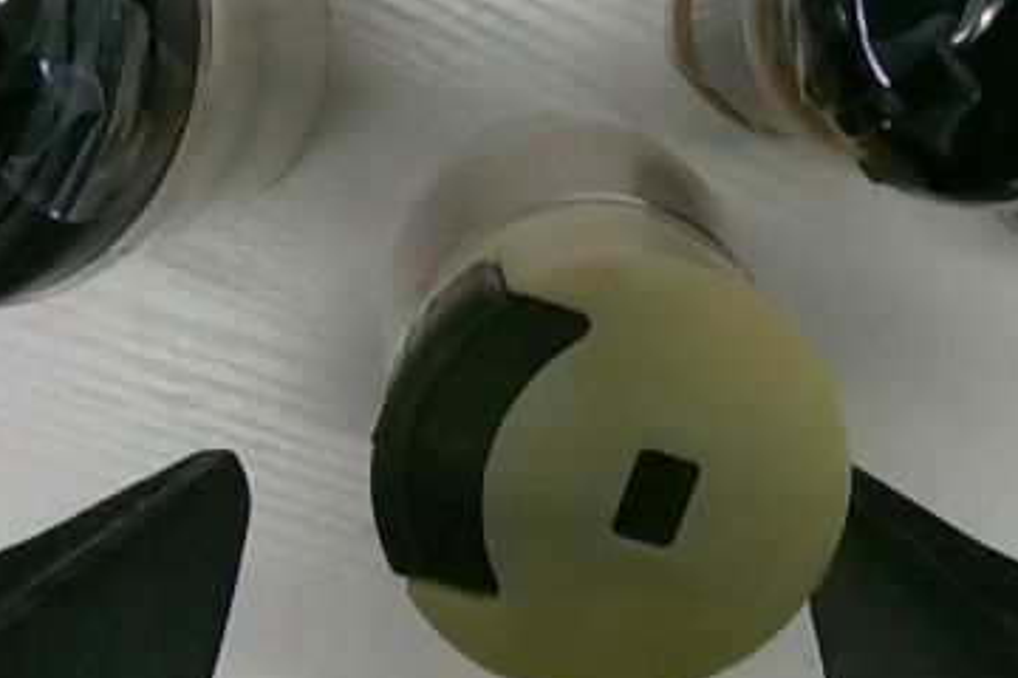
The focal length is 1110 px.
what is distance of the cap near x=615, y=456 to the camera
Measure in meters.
Somewhere near 0.104 m.
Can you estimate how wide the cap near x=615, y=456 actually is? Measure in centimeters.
The cap near x=615, y=456: about 4.7 cm.
